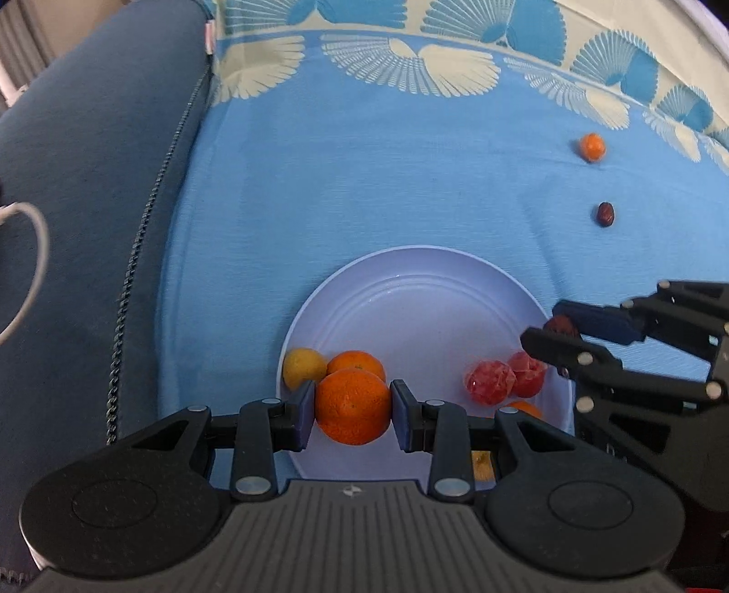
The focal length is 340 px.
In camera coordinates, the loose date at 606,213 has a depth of 0.28 meters.
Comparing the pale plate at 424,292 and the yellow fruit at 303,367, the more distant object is the pale plate.
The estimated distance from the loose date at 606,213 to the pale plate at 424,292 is 0.24 meters.
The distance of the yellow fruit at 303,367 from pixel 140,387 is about 0.11 meters.
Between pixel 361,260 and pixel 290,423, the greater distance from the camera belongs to pixel 361,260.
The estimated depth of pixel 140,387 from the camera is 0.19 meters.
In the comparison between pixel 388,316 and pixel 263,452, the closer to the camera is pixel 263,452.
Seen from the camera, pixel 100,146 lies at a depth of 0.17 meters.
